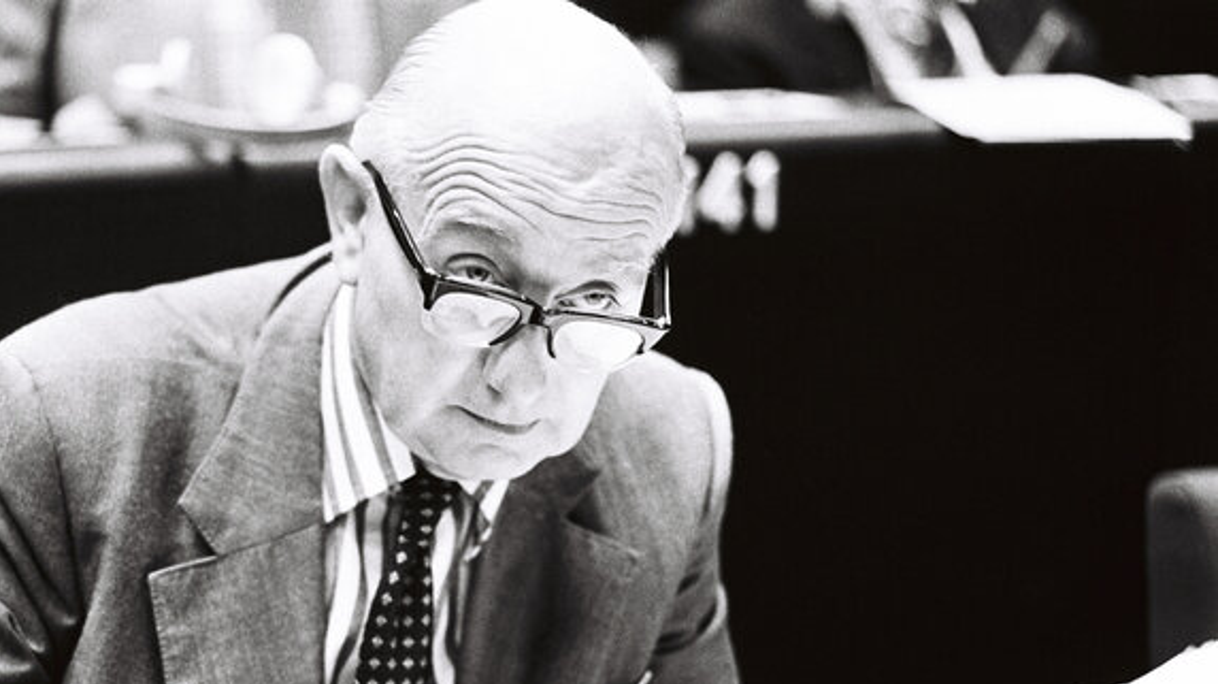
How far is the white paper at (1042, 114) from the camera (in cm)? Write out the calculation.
Opposite edges: (908, 108), (1175, 110)
Actual span ≈ 17.6 cm
Apparent span = √((1175 - 908)² + (110 - 108)²) = 267 px
Focal length ≈ 7500 px
Distance from the camera = focal length · actual span / apparent span = 7500 · 17.6 / 267 = 494.4 cm
